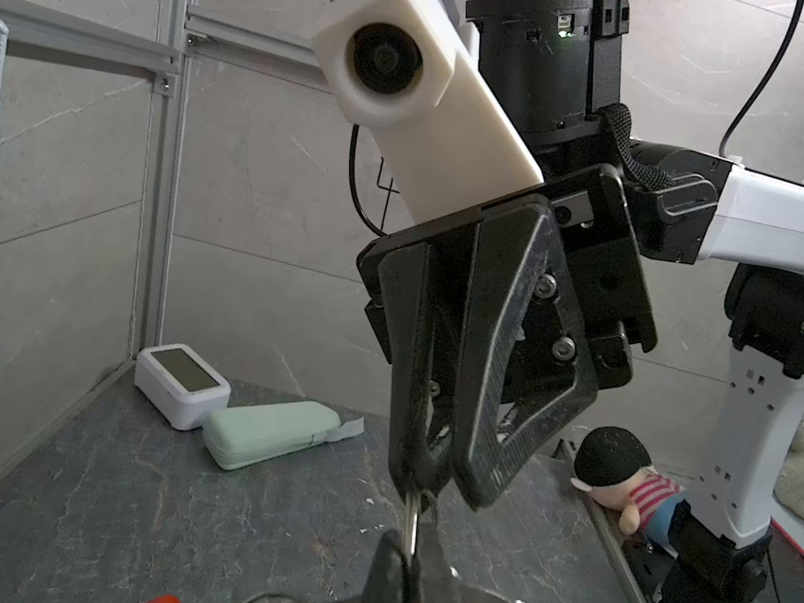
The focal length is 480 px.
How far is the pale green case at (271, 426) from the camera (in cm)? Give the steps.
Real span ≈ 16.8 cm
Edges: (206, 445), (332, 410)
Span in the image = √((332 - 206)² + (445 - 410)²) = 131 px
Depth = focal length × real span / span in the image = 480 × 16.8 / 131 = 61.6 cm
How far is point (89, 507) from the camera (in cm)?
48.5
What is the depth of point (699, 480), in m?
0.499
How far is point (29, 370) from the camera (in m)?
0.533
